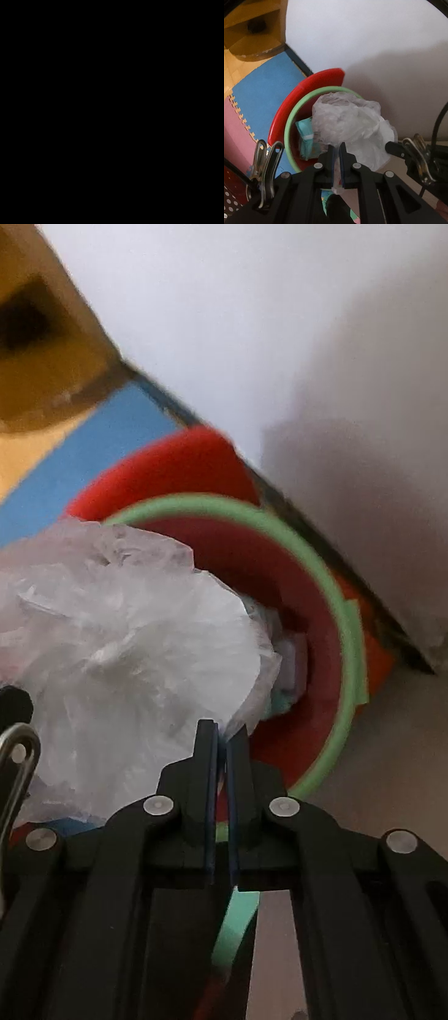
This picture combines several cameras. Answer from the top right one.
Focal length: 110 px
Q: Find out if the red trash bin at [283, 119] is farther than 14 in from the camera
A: Nope.
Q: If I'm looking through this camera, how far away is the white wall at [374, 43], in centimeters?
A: 23.6
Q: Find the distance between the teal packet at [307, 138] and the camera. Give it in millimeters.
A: 244
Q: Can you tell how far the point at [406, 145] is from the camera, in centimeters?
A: 10.9
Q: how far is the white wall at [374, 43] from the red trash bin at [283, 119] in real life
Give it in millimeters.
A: 301
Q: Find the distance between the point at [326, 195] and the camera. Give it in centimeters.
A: 58.6
